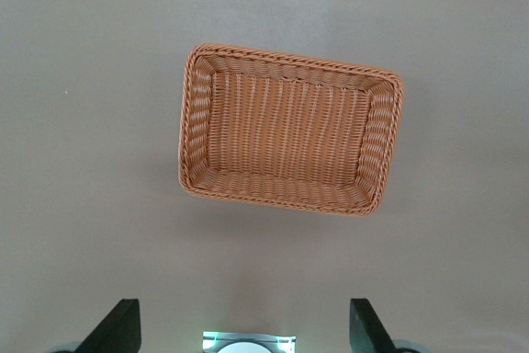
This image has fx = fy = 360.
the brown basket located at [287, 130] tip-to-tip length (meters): 0.338
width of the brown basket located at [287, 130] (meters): 0.238
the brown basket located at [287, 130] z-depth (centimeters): 62.3
